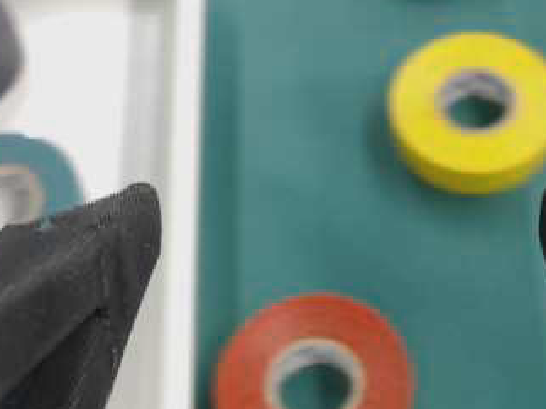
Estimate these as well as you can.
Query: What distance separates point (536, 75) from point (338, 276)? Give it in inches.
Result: About 5.0 inches.
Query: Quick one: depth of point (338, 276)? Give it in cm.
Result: Around 45.3 centimeters.
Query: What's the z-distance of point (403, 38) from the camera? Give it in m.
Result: I'd estimate 0.512 meters.
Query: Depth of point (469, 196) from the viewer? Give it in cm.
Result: I'd say 46.6 centimeters.
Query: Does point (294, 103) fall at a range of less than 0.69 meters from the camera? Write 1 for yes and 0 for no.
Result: 1
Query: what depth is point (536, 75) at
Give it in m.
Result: About 0.473 meters from the camera.
